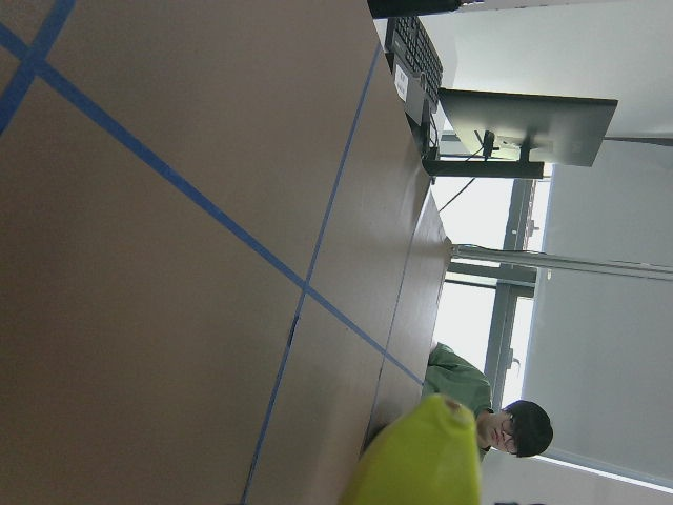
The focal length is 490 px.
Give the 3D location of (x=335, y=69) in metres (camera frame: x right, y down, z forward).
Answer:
(-0.001, -0.232, 0.613)

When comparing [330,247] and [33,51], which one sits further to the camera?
[330,247]

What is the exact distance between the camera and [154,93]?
0.36 m

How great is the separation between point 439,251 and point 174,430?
0.95 metres

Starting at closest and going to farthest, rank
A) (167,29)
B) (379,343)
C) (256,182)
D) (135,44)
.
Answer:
(135,44) < (167,29) < (256,182) < (379,343)

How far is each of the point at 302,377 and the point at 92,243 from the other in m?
0.37

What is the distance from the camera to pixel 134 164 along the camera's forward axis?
13.71 inches

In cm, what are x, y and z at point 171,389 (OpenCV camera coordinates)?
(-13.9, 11.4, 41.2)

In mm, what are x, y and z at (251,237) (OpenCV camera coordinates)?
(-85, -18, 492)

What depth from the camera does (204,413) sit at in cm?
45.7

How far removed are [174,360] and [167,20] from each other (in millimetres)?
267

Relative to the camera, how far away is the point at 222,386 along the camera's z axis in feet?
1.57

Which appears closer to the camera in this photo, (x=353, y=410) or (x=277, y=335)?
(x=277, y=335)

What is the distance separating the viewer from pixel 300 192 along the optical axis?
1.866ft

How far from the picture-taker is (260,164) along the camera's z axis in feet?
1.60

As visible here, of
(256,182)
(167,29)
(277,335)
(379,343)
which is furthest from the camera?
(379,343)

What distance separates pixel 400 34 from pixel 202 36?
77.0cm

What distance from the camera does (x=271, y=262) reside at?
533 mm

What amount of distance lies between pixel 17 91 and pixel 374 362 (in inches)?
28.95

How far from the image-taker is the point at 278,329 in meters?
0.56

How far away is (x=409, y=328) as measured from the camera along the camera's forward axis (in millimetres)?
1090

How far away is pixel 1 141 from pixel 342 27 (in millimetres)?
456

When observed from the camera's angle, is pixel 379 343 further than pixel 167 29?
Yes
